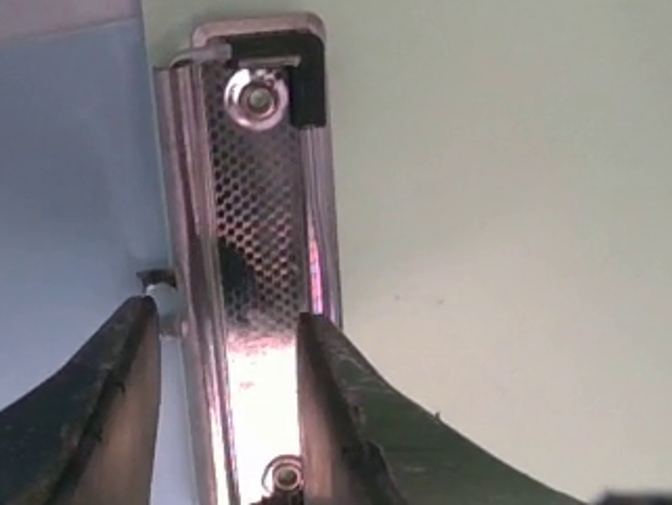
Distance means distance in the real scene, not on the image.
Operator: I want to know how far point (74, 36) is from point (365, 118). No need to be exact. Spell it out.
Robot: Five centimetres
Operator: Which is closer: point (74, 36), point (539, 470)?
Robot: Point (74, 36)
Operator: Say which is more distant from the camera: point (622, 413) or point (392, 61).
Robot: Point (622, 413)
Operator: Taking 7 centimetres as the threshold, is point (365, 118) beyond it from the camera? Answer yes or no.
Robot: Yes
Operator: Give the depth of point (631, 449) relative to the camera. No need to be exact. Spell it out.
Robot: Nineteen centimetres
